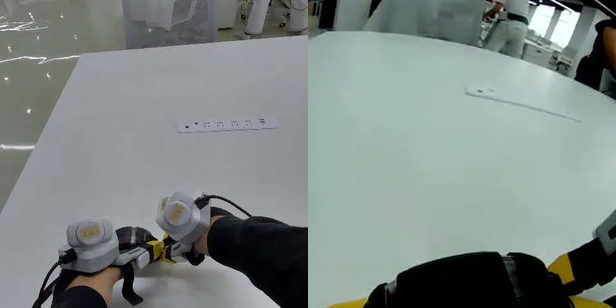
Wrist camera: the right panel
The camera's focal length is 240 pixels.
farther item, the spot at [527, 214] vs the spot at [526, 48]:
the spot at [526, 48]
direct distance the spot at [409, 36]–the spot at [368, 174]:
32.9 in
the spot at [509, 100] depth estimate:
19.3 in
the spot at [368, 174] observed depth:
8.4 in
depth to the spot at [441, 248]:
6.7 in
